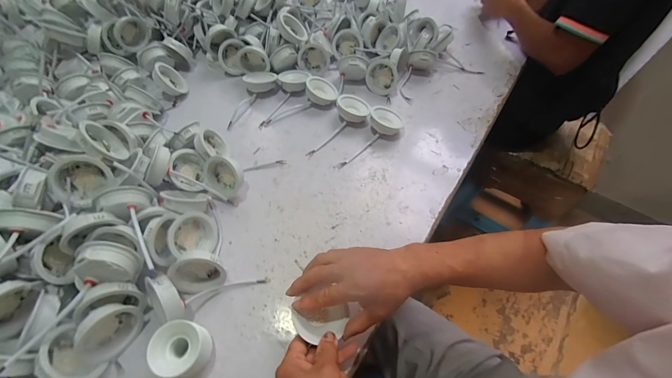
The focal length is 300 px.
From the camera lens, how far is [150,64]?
65.0cm

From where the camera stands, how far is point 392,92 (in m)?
0.674

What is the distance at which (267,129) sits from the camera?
606 millimetres

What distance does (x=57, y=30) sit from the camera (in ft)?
2.029

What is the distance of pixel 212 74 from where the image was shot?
2.274 ft

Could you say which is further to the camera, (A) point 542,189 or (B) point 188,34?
(A) point 542,189

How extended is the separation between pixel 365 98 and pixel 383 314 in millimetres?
452

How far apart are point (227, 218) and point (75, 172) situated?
215 mm

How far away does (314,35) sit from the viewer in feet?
2.285

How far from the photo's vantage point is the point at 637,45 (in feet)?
2.158

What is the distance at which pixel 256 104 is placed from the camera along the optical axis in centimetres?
64.4

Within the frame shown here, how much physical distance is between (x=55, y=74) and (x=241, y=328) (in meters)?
0.671

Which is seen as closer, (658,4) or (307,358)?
(307,358)

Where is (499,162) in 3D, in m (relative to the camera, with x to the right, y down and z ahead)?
(0.496, -0.082, 0.920)

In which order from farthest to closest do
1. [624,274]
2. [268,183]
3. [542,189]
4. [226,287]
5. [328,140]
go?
[542,189]
[328,140]
[268,183]
[226,287]
[624,274]

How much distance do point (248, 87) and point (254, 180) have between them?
227 mm

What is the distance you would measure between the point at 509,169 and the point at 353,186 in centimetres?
62.0

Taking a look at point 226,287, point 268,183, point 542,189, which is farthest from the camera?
point 542,189

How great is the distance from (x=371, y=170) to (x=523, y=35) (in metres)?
0.513

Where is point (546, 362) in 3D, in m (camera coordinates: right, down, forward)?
(0.733, 0.603, 1.055)

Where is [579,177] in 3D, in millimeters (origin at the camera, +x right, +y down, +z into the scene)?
(668, -33, 833)

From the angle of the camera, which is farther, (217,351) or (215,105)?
(215,105)

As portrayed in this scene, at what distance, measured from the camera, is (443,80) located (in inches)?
27.80
